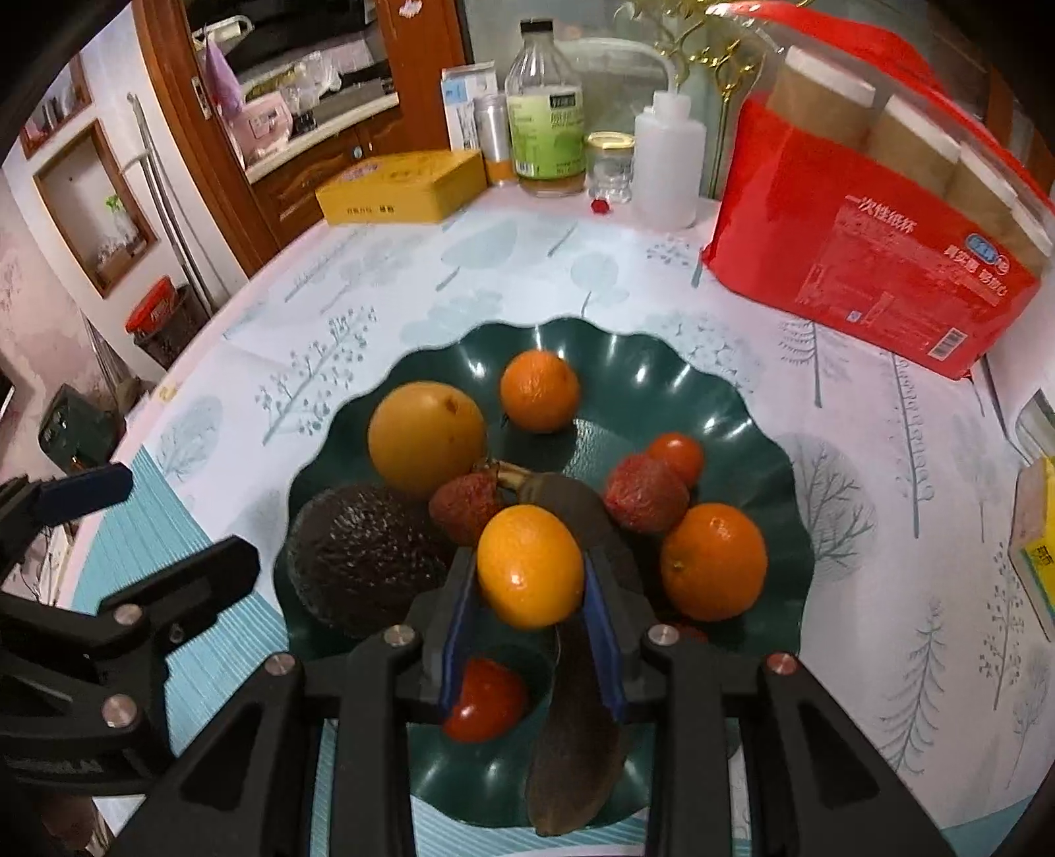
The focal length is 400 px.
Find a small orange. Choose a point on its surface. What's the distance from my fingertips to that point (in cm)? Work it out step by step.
Where the fingertips would meet: at (532, 564), depth ≈ 12.9 cm
Small orange: at (540, 385), depth ≈ 17.9 cm
Ahead = object depth - fingertip depth = 17.9 - 12.9 = 5.0 cm
Right of the fingertips ≈ 0.4 cm
Down from the fingertips ≈ -6.7 cm
Distance = √(ahead² + right² + down²) = √(5.0² + 0.4² + (-6.7)²) = 8.4 cm
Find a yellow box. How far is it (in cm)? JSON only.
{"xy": [415, 186], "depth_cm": 30.8}
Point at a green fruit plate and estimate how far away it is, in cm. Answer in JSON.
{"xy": [639, 391], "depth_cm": 19.8}
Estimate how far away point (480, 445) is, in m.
0.175
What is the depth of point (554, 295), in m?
0.265
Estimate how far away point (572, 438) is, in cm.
20.0
